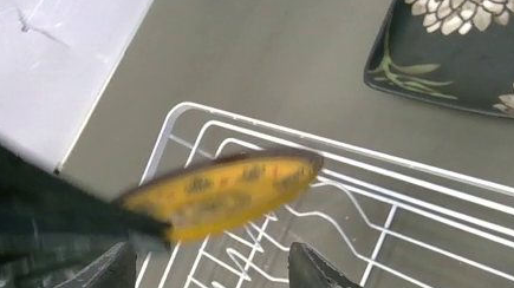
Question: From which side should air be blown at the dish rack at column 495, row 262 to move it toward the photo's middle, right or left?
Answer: right

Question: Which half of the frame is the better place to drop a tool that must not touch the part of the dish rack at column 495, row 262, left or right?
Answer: left

